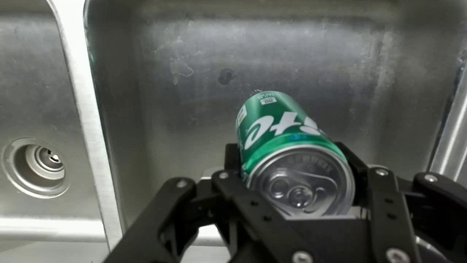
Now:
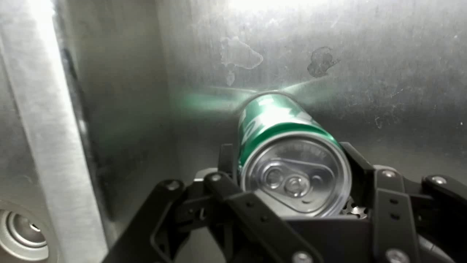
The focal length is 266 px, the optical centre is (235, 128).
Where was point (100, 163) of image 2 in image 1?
[105, 123]
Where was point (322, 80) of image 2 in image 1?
[226, 86]
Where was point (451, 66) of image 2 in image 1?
[295, 85]
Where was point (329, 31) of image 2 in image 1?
[230, 61]
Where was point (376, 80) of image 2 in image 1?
[256, 89]
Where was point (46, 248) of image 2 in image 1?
[61, 172]
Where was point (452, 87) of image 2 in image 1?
[296, 96]
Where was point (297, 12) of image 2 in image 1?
[212, 49]
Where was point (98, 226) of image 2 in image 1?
[104, 147]
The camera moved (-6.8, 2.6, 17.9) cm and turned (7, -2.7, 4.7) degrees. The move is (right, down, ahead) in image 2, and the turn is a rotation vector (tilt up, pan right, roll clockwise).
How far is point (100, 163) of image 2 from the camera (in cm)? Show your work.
In image 1: (105, 123)
Lens distortion: small
With the camera's turn undone = (105, 123) rotated by (-7, 2.7, -4.7) degrees = (121, 165)
Shift in x = 121 - 100 = 21 px
Pixels from centre = 121 - 235 = -114 px
Depth = (focal length · move right - pixels from centre · move ahead) / shift = (266 · (-6.8) - (-114) · 17.9) / 21 = (-1808.8 - (-2040.6)) / 21 = 231.8 / 21 = 11.0 cm
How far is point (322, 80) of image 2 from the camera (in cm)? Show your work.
In image 1: (226, 86)
Lens distortion: small
With the camera's turn undone = (226, 86) rotated by (-7, 2.7, -4.7) degrees = (237, 119)
Shift in x = 237 - 322 = -85 px
Pixels from centre = 237 - 235 = 2 px
Depth = (focal length · move right - pixels from centre · move ahead) / shift = (266 · (-6.8) - 2 · 17.9) / (-85) = (-1808.8 - 35.8) / (-85) = -1844.6 / (-85) = 21.7 cm
